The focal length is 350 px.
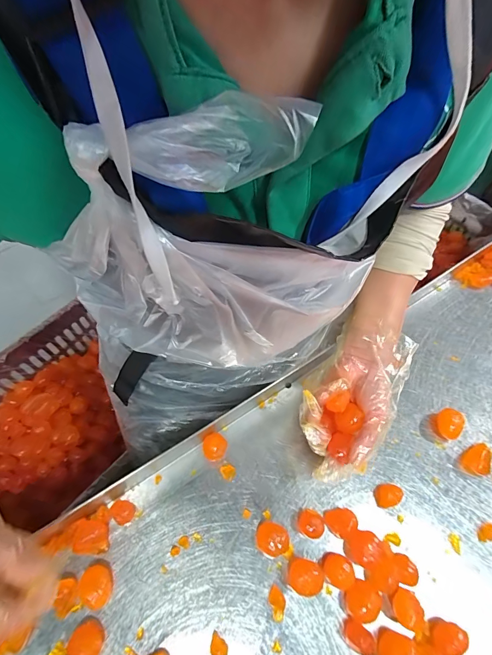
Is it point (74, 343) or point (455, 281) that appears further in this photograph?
point (74, 343)

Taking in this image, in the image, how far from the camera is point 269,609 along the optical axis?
0.319 metres

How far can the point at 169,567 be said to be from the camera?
1.099 ft

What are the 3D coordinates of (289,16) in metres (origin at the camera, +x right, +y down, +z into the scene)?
(0.019, -0.137, 0.152)

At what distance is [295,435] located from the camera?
0.408 m

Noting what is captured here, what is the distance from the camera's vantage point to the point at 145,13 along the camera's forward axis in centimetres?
12.7

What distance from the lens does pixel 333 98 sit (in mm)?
156

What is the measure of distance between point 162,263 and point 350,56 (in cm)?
12.2

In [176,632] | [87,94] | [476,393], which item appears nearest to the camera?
[87,94]

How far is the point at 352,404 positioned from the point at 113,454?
50.7 cm

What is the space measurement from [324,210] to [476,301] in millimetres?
429

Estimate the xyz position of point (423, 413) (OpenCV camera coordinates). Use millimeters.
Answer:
(219, 106, 427)

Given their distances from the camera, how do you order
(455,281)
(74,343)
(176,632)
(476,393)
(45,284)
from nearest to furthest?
(176,632) → (476,393) → (455,281) → (74,343) → (45,284)

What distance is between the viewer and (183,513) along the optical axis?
360 millimetres

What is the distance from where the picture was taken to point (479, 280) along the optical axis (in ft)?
1.728

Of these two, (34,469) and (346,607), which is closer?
(346,607)

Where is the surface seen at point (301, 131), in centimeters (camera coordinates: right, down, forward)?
(2.3, -8.0, 14.1)

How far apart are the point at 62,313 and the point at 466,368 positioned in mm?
649

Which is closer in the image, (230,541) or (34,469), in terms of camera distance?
(230,541)

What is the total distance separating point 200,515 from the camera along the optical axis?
1.177 feet

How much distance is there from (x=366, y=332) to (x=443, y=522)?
0.218 meters

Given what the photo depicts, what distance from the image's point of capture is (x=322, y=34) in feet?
0.524

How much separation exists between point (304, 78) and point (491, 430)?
44.5 centimetres
